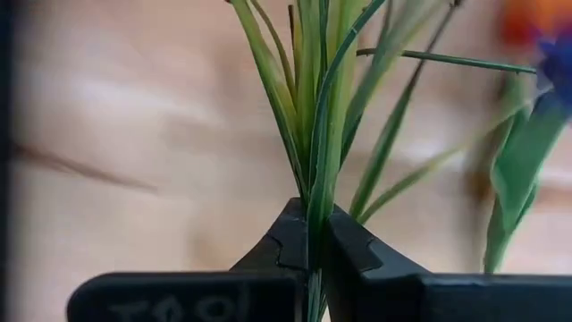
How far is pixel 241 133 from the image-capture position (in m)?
0.156

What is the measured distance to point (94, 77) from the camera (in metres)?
0.161

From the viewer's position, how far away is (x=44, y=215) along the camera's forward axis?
176mm

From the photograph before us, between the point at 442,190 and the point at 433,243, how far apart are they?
29 millimetres

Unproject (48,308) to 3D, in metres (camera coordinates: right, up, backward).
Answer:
(-0.153, -0.092, -0.183)

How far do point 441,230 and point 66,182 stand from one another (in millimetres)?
216

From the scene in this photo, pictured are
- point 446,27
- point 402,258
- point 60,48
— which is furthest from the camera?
point 60,48

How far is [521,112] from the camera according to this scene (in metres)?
0.141

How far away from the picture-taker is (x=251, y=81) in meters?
0.152

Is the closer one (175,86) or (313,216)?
(313,216)

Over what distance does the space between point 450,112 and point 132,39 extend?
0.562 ft

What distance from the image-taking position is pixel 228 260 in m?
0.166

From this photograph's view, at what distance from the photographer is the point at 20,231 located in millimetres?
179

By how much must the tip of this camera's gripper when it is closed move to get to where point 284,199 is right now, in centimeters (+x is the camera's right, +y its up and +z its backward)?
(-1.2, -0.1, -4.9)

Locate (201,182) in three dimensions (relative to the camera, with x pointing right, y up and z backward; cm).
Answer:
(-4.8, -1.1, -16.2)

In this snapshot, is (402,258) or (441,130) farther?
(441,130)

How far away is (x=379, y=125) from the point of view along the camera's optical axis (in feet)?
0.489

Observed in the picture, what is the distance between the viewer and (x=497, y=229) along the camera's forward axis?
0.149 meters

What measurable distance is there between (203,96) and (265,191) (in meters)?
0.062

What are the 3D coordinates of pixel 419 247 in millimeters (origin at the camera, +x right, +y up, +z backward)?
(70, -45, -154)

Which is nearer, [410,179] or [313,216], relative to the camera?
[313,216]

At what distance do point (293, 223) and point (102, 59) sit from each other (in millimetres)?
150

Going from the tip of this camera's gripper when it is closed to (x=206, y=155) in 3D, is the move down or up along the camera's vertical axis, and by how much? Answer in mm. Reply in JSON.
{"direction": "up", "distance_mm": 24}

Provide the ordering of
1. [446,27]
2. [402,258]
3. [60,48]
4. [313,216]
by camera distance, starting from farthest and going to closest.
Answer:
[60,48]
[446,27]
[313,216]
[402,258]

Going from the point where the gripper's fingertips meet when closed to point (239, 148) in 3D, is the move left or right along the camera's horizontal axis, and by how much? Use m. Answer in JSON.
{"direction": "left", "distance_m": 0.037}

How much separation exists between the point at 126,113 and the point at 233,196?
0.076 metres

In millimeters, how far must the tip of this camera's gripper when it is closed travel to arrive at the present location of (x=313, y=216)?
20
